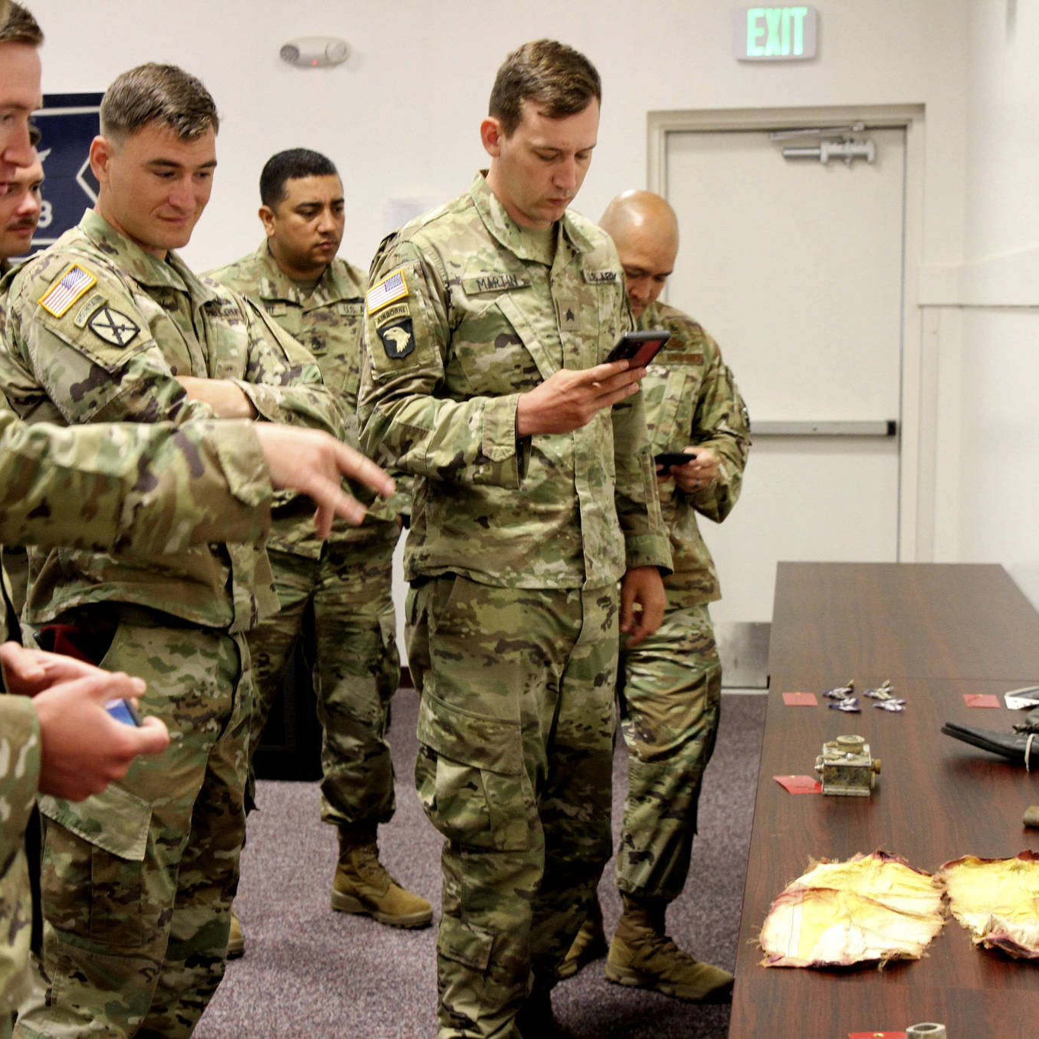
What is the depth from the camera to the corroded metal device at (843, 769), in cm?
189.3
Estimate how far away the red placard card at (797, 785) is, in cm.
192.3
